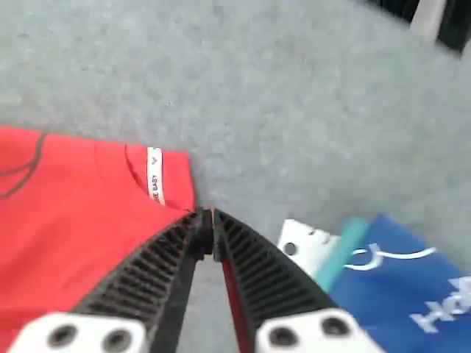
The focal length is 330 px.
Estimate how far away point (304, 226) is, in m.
0.260
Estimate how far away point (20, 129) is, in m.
0.248
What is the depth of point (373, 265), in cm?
21.8
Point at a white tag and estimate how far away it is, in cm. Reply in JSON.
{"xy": [305, 246], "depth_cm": 25.4}
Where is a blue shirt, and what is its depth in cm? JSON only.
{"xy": [413, 295], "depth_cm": 21.4}
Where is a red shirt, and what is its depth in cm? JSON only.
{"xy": [66, 213], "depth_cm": 24.4}
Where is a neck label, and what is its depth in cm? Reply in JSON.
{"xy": [154, 176], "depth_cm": 25.2}
